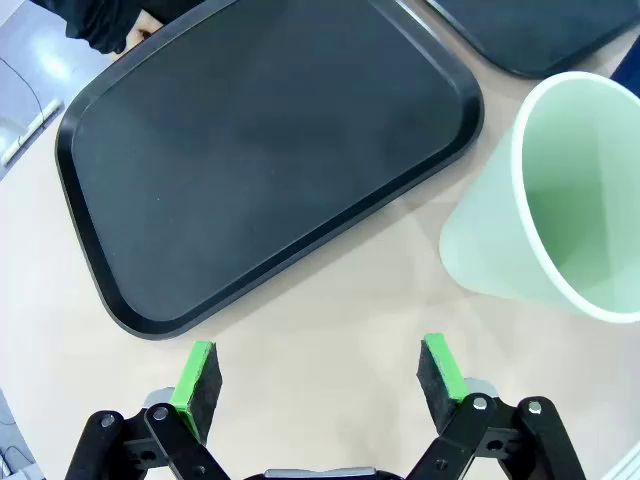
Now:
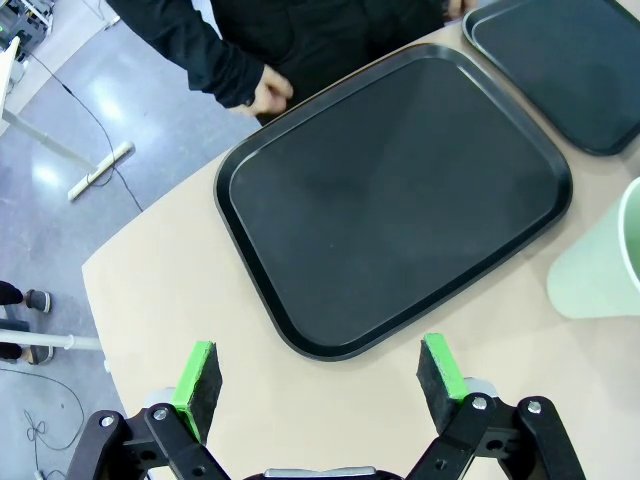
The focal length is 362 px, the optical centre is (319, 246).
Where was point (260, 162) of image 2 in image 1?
[102, 108]
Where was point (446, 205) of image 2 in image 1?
[301, 140]
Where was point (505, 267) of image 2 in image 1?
[379, 220]
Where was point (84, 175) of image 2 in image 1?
[15, 138]
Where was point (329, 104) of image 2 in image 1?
[179, 32]
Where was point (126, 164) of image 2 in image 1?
[55, 122]
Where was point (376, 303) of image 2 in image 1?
[209, 268]
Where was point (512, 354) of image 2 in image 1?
[388, 337]
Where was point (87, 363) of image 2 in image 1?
hidden
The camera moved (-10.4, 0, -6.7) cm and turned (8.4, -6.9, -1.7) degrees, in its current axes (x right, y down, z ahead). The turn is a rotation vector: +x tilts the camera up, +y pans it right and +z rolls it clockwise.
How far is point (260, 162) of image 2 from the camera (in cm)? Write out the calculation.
Match in image 1: (102, 108)
Lens distortion: too large to triangulate
Depth by eye ≈ 39.8 cm
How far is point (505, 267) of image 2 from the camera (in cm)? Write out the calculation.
Match in image 1: (379, 220)
Lens distortion: too large to triangulate
Depth by eye ≈ 31.3 cm
